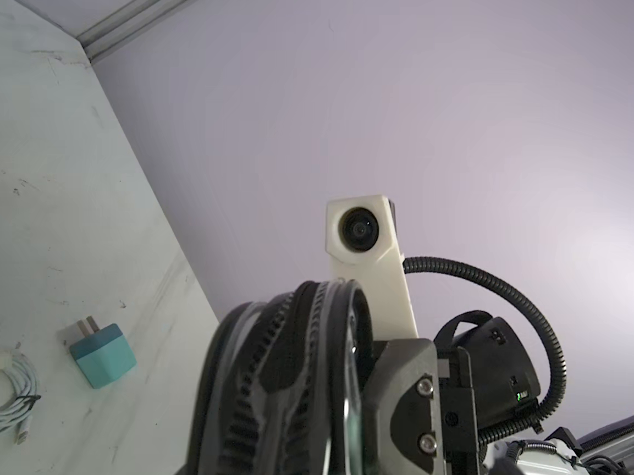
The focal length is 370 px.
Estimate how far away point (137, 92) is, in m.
0.663
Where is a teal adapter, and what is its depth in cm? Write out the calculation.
Location: (102, 353)
Edges: (82, 321), (118, 378)
Size in pixels = √((118 − 82)² + (378 − 321)²) = 67 px
Actual size ≈ 6.7 cm
Distance = focal length × actual size ÷ size in pixels = 370 × 6.7 ÷ 67 = 37.0 cm
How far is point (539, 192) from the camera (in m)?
0.662
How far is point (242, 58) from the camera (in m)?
0.651
